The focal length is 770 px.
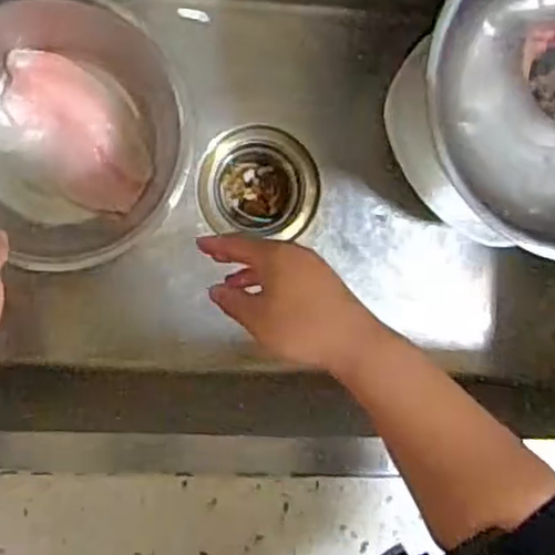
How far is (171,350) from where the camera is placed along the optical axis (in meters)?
0.663

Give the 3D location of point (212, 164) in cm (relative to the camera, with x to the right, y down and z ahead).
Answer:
(-5.9, -10.1, 67.8)

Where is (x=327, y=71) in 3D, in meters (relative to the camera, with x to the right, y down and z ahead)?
(0.045, -0.189, 0.709)

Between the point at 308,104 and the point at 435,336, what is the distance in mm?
245

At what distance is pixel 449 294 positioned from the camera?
0.731 metres

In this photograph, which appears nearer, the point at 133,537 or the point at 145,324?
the point at 133,537

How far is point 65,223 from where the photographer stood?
2.109 ft

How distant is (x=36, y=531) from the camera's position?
476 mm

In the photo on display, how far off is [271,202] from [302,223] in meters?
0.056

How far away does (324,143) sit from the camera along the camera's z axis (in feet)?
2.365

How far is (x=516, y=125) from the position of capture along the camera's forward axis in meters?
0.596

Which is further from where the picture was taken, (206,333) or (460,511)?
(206,333)

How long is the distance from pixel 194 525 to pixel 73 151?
12.65 inches

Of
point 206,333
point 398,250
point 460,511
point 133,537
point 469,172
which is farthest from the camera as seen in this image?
point 398,250

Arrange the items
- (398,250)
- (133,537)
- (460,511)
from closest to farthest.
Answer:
(460,511) → (133,537) → (398,250)

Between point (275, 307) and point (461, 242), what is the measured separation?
0.335 m

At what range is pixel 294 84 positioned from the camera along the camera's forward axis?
27.98 inches

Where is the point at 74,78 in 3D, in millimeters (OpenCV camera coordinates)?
(-170, -167, 628)

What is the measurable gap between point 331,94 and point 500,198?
8.11 inches

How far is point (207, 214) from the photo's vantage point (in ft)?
2.239

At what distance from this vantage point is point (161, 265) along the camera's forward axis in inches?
26.17

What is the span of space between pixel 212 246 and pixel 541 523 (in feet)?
0.840
